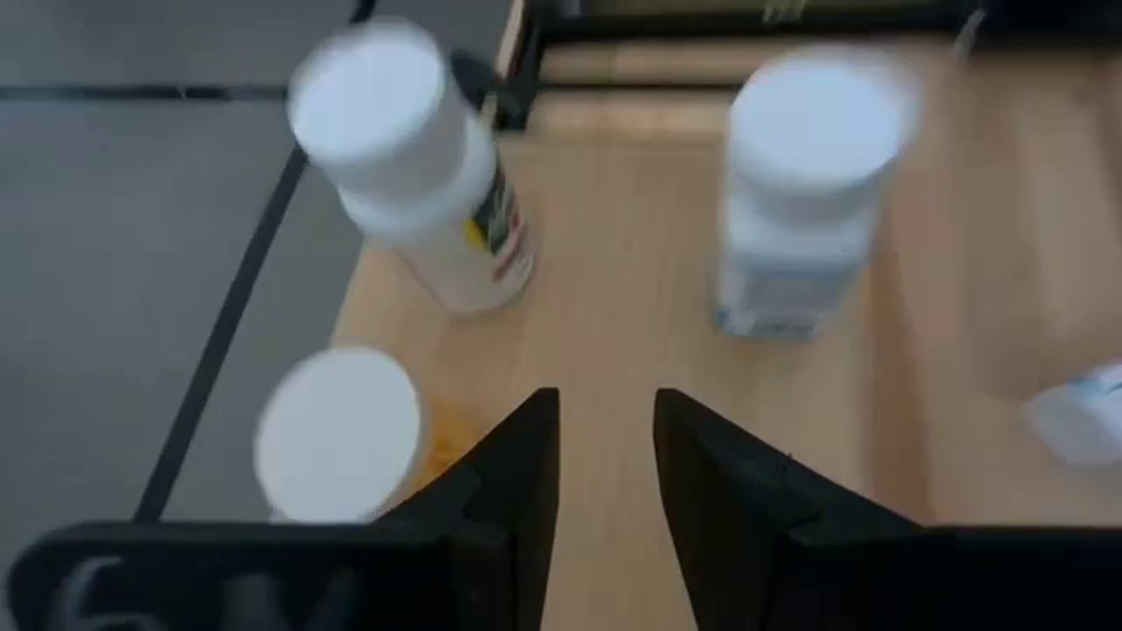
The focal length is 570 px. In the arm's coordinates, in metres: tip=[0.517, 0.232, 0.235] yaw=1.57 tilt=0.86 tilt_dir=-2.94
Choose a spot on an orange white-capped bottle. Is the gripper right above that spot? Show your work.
Orange white-capped bottle: pixel (342, 440)
Going straight down, the gripper lands at: (680, 551)
Error right in the image ≈ -0.068 m
Error up in the image ≈ 0.004 m
Image right, in the arm's axes = (cos(yaw), sin(yaw)) = (cos(1.57), sin(1.57)) = (0.001, 1.000)
Image up, in the arm's axes = (-sin(yaw), cos(yaw)) = (-1.000, 0.001)
Move = error right × image right + error up × image up = -0.068 × (0.001, 1.000) + 0.004 × (-1.000, 0.001) = (-0.004, -0.068) m
New position = tip + move = (0.517, 0.232) + (-0.004, -0.068) = (0.513, 0.164) m
Length of the move = √((-0.004)² + (-0.068)²) = 0.068 m
Lined up (within 0.02 m)? 0.068 ≥ 0.02, so no
